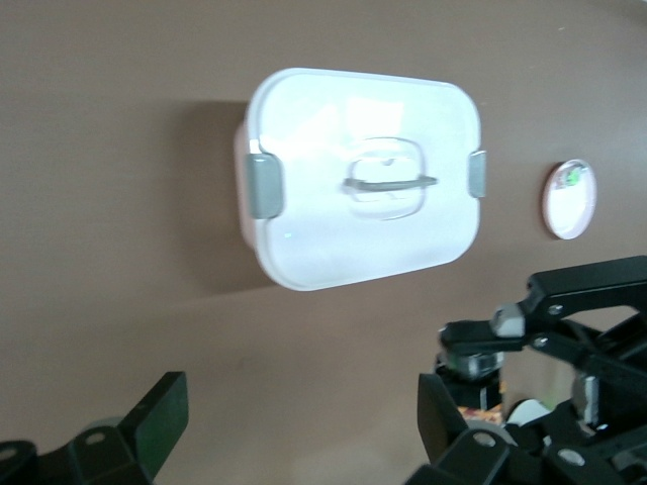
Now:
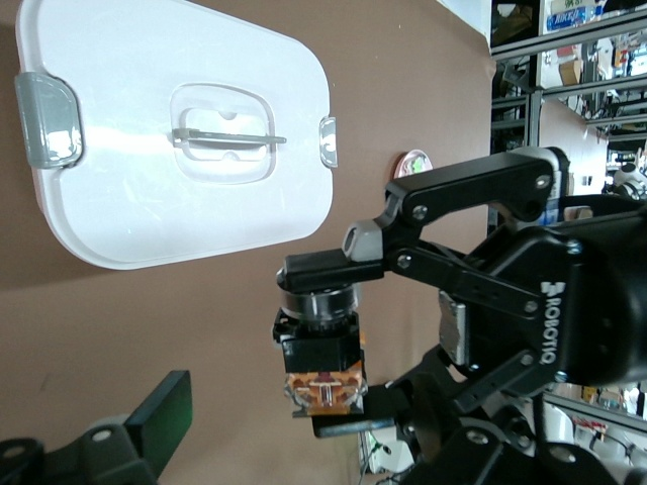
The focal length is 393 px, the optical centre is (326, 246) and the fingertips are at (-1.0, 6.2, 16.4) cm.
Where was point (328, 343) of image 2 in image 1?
[475, 390]
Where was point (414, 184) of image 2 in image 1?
[553, 287]
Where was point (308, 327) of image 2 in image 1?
[460, 377]
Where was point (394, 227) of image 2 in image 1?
[534, 317]
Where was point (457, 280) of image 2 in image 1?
[586, 361]
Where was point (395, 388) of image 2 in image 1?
[528, 428]
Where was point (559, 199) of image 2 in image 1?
out of view
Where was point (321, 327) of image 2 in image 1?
[470, 378]
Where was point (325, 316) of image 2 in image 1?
[473, 371]
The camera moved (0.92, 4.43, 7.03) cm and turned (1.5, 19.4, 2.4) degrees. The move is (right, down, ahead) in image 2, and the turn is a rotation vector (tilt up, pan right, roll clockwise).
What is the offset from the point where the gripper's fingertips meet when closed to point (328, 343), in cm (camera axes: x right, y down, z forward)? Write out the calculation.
In image 1: (475, 390)
Lens distortion: small
Without the rotation = (475, 390) rotated by (-1.5, -19.4, -2.4) degrees = (342, 388)
Disparity in y = 388 - 343 = 45 px
Pixels from centre = 388 - 246 = 142 px
Depth = (focal length * move down - pixels from centre * move ahead) / disparity = (393 * 4.43 - 142 * 7.03) / 45 = (1740.99 - 998.26) / 45 = 742.73 / 45 = 16.5 cm
Right of the camera = (x - centre x) * depth / focal length = (328 - 326) * 16.5 / 393 = 0.1 cm
Down from the camera = (y - centre y) * depth / focal length = (343 - 246) * 16.5 / 393 = 4.1 cm
Offset = (right, down, depth) - fingertips = (0.1, 4.1, 16.5) - (-1.0, 6.2, 16.4) = (1.1, -2.1, 0.1) cm
Would the fingertips close on that exact spot? no
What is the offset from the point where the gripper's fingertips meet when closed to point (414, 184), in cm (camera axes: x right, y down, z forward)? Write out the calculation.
In image 1: (553, 287)
Lens distortion: small
Without the rotation = (553, 287) rotated by (-1.5, -19.4, -2.4) degrees = (401, 286)
Disparity in y = 286 - 184 = 102 px
Pixels from centre = 286 - 246 = 40 px
Depth = (focal length * move down - pixels from centre * move ahead) / disparity = (393 * 4.43 - 40 * 7.03) / 102 = (1740.99 - 281.2) / 102 = 1459.79 / 102 = 14.3 cm
Right of the camera = (x - centre x) * depth / focal length = (414 - 326) * 14.3 / 393 = 3.2 cm
Down from the camera = (y - centre y) * depth / focal length = (184 - 246) * 14.3 / 393 = -2.3 cm
Offset = (right, down, depth) - fingertips = (3.2, -2.3, 14.3) - (-1.0, 6.2, 16.4) = (4.2, -8.5, -2.1) cm
Would the fingertips close on that exact spot? no
